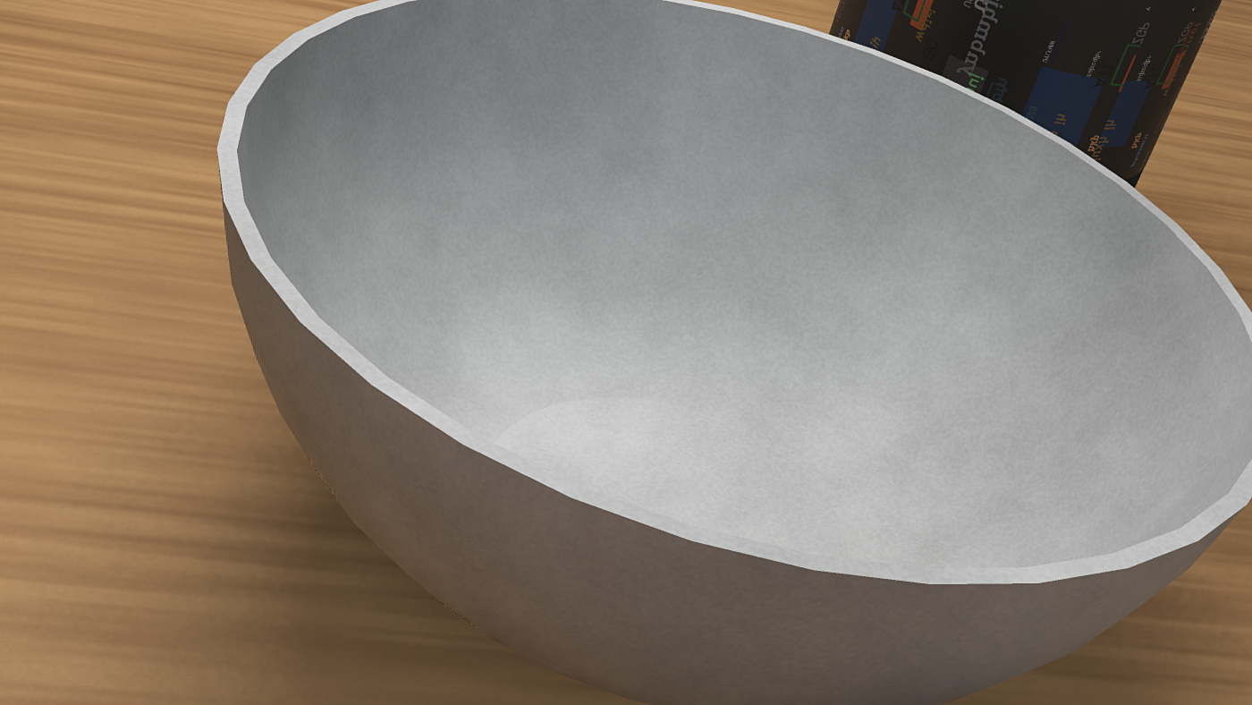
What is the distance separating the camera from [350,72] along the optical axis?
311 mm

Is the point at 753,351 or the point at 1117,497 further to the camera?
the point at 753,351

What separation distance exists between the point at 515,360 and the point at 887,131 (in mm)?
94

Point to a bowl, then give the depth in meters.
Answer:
[727, 347], 0.358 meters

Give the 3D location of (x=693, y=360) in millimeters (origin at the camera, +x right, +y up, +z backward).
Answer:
(15, -2, -356)

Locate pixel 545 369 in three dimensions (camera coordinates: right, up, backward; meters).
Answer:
(-0.017, -0.004, -0.343)

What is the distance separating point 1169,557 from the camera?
229mm

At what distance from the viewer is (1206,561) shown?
1.158ft

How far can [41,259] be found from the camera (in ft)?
1.130

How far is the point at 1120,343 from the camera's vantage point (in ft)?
1.047

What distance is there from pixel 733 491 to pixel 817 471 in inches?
0.84

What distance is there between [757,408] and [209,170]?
5.61 inches

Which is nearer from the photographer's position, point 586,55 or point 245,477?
point 245,477

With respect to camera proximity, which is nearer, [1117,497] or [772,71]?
[1117,497]

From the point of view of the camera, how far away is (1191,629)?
0.332 meters

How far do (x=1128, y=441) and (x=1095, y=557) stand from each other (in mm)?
90

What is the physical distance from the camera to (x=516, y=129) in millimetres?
347

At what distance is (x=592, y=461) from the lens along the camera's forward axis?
325 mm
